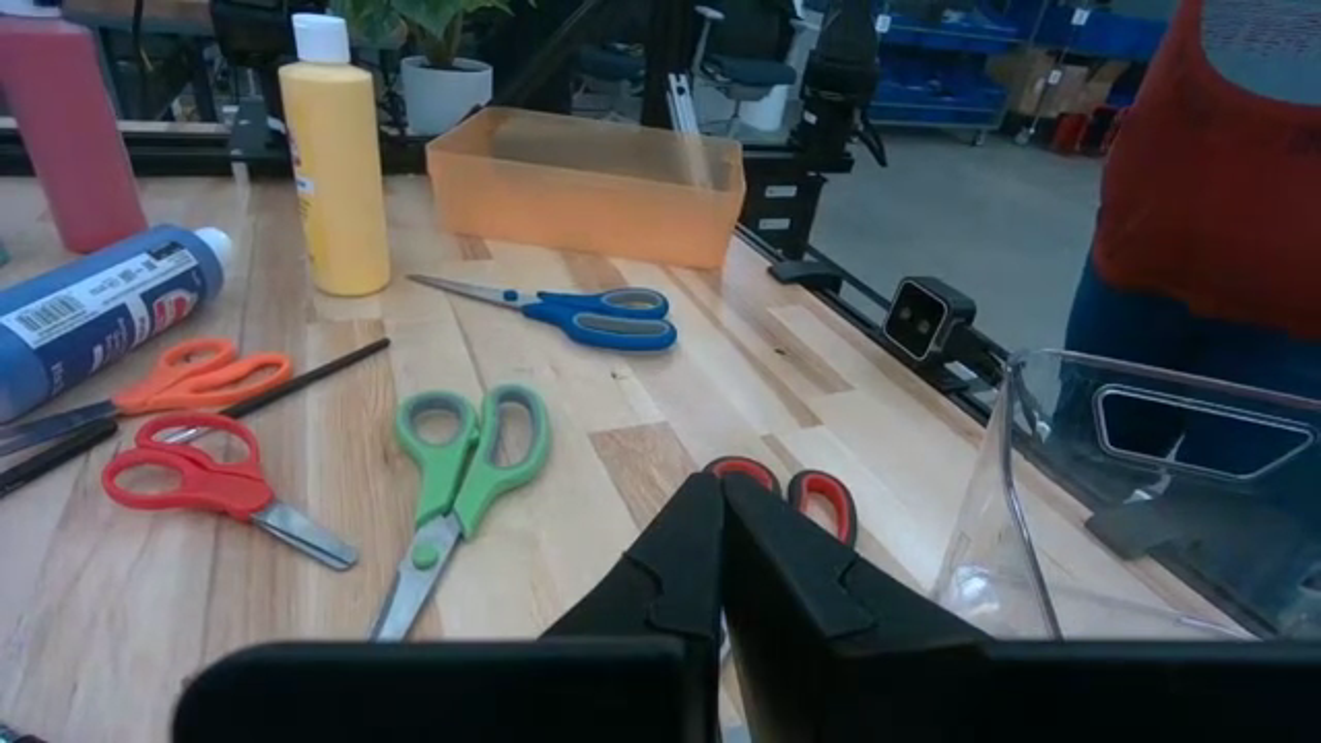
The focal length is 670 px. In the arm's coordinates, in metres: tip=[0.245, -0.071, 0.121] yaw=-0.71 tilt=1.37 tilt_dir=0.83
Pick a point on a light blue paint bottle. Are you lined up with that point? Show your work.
Light blue paint bottle: at (85, 312)
Spot straight below the gripper: below the image
Offset right in the image ≈ -0.281 m
Offset up in the image ≈ 0.206 m
Image right, in the arm's axes = (cos(yaw), sin(yaw)) = (cos(-0.71), sin(-0.71)) = (0.758, -0.652)
Image up, in the arm's axes = (-sin(yaw), cos(yaw)) = (0.652, 0.758)
Move = offset right × image right + offset up × image up = -0.281 × (0.758, -0.652) + 0.206 × (0.652, 0.758) = (-0.079, 0.339) m
Target = tip + move = (0.245, -0.071) + (-0.079, 0.339) = (0.166, 0.268) m
Length of the move = √((-0.079)² + 0.339²) = 0.348 m
Lined up (within 0.02 m)? 0.348 ≥ 0.02, so no
